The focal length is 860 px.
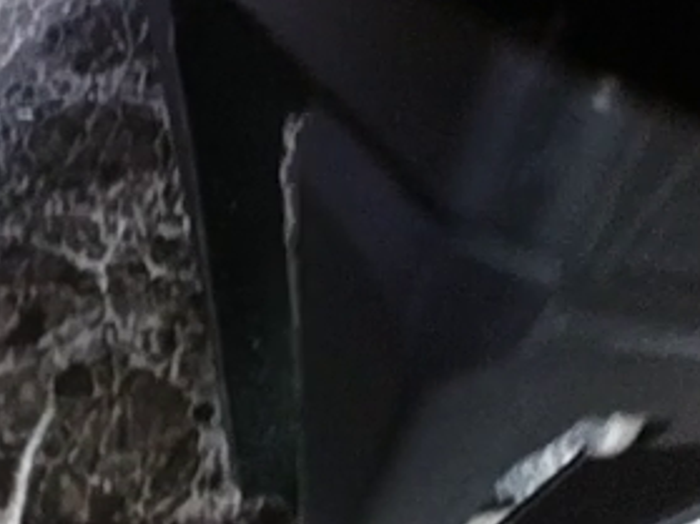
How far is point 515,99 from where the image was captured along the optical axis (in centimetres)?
3.7

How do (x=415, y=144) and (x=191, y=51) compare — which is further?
(x=191, y=51)

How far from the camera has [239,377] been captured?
112 millimetres

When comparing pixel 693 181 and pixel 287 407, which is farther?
pixel 287 407

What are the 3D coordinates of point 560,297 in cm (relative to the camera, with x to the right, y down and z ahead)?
(1.0, 0.2, 4.1)

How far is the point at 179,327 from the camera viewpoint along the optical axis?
0.438 ft

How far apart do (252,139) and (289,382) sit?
36mm

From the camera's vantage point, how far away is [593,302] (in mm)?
42

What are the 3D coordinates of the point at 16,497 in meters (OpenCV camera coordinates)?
(-0.051, 0.036, 0.122)

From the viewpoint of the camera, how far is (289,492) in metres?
0.127

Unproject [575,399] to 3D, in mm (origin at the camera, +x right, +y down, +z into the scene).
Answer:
(13, 8, 49)

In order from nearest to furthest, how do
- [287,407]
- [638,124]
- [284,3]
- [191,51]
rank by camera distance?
[638,124] → [284,3] → [191,51] → [287,407]

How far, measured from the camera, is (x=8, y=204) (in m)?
0.132

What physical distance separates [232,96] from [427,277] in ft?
0.180

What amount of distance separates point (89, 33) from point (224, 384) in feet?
0.230

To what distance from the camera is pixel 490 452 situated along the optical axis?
0.174 feet

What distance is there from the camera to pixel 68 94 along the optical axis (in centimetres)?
13.9

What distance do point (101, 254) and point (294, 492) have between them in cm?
4.8

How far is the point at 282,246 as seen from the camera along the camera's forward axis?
103 millimetres

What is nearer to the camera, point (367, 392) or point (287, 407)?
point (367, 392)

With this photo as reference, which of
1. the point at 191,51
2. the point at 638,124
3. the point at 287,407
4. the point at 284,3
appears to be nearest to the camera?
the point at 638,124

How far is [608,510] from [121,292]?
0.082 m
